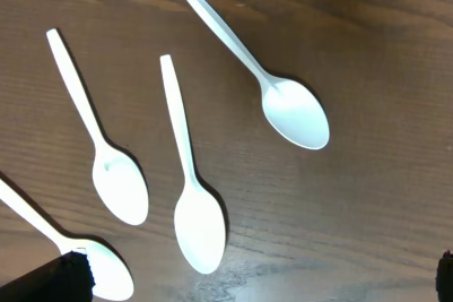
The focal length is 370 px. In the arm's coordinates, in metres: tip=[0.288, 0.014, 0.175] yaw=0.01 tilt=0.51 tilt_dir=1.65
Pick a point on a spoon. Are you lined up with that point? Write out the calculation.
Spoon: at (294, 112)
Where the gripper would land: (268, 199)
Gap right in the picture ≈ 0.019 m
Gap up in the picture ≈ 0.066 m
Picture right, in the arm's axes = (cos(yaw), sin(yaw)) = (cos(0.01), sin(0.01)) = (1.000, 0.010)
Picture up, in the arm's axes = (-sin(yaw), cos(yaw)) = (-0.010, 1.000)
Move = gap right × picture right + gap up × picture up = 0.019 × (1.000, 0.010) + 0.066 × (-0.010, 1.000) = (0.018, 0.066) m
Goal = tip + move = (0.288, 0.014) + (0.018, 0.066) = (0.306, 0.080) m
Length of the move = √(0.018² + 0.066²) = 0.068 m
Lined up (within 0.02 m)? 0.068 ≥ 0.02, so no
